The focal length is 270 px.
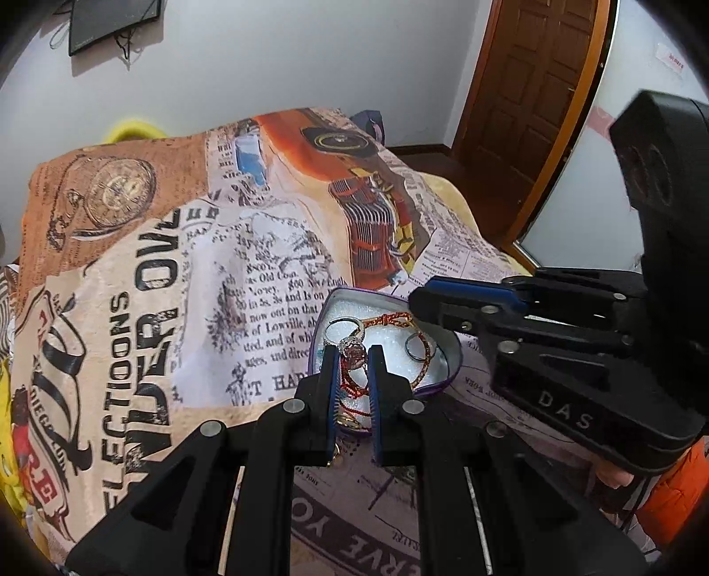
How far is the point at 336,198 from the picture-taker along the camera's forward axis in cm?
33.3

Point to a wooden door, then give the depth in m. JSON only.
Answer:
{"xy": [531, 111], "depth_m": 1.161}

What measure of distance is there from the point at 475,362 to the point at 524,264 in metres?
1.15

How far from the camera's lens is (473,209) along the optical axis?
1.46 m

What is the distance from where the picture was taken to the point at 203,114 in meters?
0.87

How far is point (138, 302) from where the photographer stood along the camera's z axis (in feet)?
0.53

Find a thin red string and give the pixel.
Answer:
(354, 389)

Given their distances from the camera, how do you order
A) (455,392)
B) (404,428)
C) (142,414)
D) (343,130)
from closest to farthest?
1. (404,428)
2. (142,414)
3. (455,392)
4. (343,130)

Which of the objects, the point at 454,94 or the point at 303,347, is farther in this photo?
the point at 454,94

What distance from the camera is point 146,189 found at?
0.985 ft

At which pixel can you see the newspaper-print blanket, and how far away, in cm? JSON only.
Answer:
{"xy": [133, 288], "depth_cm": 16.5}

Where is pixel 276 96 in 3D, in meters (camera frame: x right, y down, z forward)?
(-0.368, -0.886, 1.007)

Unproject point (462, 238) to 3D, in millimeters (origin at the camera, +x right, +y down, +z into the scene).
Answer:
(130, -58, 308)

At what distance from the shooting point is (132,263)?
0.562ft

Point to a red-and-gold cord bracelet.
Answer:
(389, 320)

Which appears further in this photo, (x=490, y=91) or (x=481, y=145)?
(x=481, y=145)

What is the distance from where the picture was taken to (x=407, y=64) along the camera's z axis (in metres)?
1.19

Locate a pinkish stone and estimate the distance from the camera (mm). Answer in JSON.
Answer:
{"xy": [351, 349], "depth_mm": 171}

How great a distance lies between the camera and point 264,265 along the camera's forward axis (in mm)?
211

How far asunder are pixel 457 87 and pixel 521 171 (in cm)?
77.6

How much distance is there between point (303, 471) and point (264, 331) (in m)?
0.10

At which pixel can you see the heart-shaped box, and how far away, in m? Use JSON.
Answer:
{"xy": [447, 340], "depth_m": 0.174}

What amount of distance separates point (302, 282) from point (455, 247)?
0.17 metres
